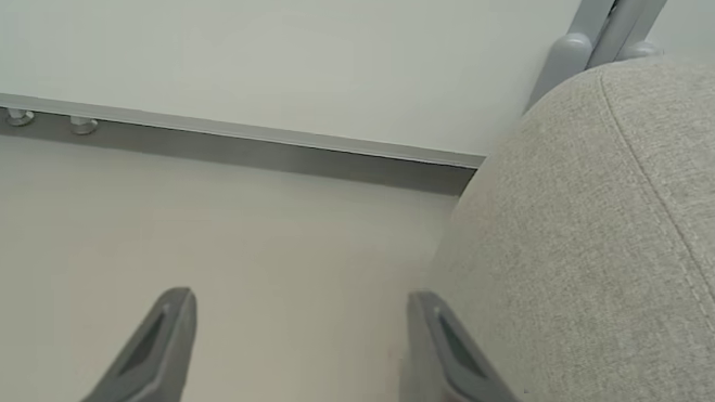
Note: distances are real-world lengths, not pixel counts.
Next, the distance between the spot at pixel [208, 33] and the spot at pixel [454, 28]. A rough figure will do. Roughly 0.26m.
the depth at the spot at pixel [530, 26]? A rough figure will do. 0.58m from the camera.
Camera-to-spot at pixel [454, 28] range? A rough figure will do. Maybe 0.58m.
Depth estimate for the spot at pixel [99, 217], please. A rough figure will do. The depth is 0.60m.
Give me the depth of the spot at pixel [415, 257]. A rough figure will do. 0.64m or so.
Give the depth of the spot at pixel [527, 232] relative to the camera. A rough figure will do. About 0.28m from the camera.
Say the depth of the spot at pixel [208, 33]. A rough figure will do. It's roughly 0.58m from the lens.
